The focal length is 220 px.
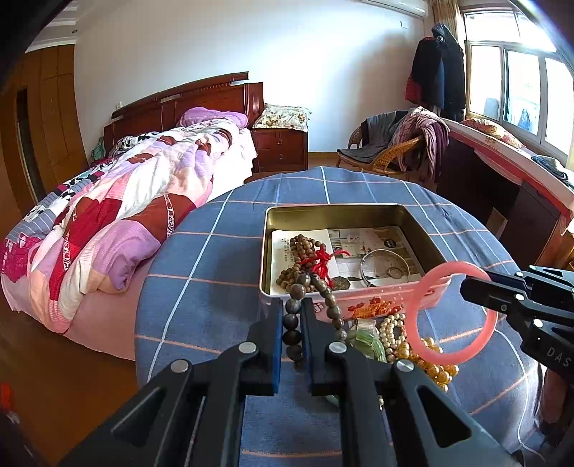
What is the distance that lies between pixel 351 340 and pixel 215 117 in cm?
203.1

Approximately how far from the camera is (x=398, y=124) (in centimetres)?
104.5

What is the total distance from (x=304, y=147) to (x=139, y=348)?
211.2cm

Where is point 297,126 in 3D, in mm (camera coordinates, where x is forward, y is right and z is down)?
(1817, 73, -1110)

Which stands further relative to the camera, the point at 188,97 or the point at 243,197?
the point at 188,97

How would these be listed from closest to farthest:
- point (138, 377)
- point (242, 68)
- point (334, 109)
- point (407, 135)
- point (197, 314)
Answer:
point (138, 377), point (197, 314), point (407, 135), point (242, 68), point (334, 109)

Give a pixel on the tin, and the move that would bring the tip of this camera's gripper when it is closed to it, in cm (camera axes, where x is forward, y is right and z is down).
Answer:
(358,309), offset (6.4, 6.5, 2.3)

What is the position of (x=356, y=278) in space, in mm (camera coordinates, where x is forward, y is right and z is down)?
(249, 79, 36)

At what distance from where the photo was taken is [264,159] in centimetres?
205.1

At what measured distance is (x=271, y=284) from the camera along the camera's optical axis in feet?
0.796

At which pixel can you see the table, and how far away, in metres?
(201, 287), 0.239 metres

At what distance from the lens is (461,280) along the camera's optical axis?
23.0 cm

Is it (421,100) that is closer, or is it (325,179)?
(325,179)

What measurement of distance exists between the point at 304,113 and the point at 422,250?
6.900ft

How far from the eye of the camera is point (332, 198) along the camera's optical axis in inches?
15.77

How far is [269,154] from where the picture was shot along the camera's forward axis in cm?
201.9

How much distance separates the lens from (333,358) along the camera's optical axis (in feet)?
0.241

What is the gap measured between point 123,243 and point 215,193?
0.536 metres

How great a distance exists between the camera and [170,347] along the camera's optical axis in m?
0.174
